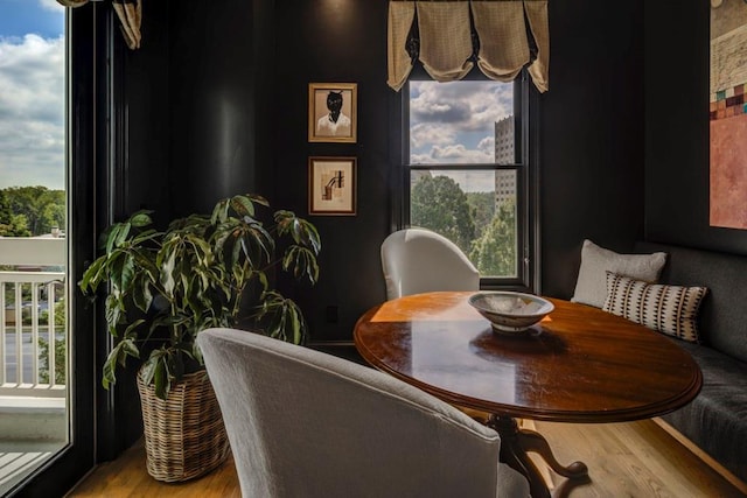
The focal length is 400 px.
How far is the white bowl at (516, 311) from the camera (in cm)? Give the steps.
Endpoints: (468, 302), (554, 307)
Actual size ≈ 30.6 cm
Size in the image = sqrt((554 - 468)^2 + (307 - 302)^2) = 86 px
Distance from the camera = focal length * actual size / size in the image = 400 * 30.6 / 86 = 142.3 cm
